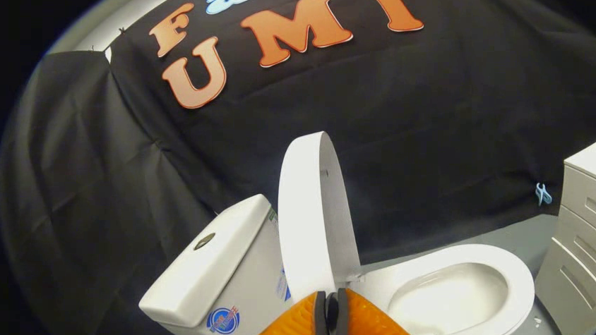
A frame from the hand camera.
Not the pixel distance, the real one: how far is the toilet lid at (311, 213) from the tank at (212, 262) in m?
Best guess: 0.214 meters.
For this image, determine the depth of the toilet lid at (311, 213). Report lengths in m.
Roughly 0.147 meters from the viewpoint.
Estimate the distance between the camera and the tank at (212, 262). Report lengths in m.
0.278 meters, roughly.
Depth estimate for the spot at (287, 58), please. Report lengths in m.
Roughly 0.849 meters from the viewpoint.
Depth order question: does the spot at (212, 274) come after the spot at (139, 222) going away from the camera? Yes or no?
No
I want to know how far the spot at (269, 293) is from the camera. Report lengths in m.
The depth is 0.338 meters.
How far does the spot at (212, 274) sit from the spot at (471, 223) in m?
It comes to 1.264 meters.
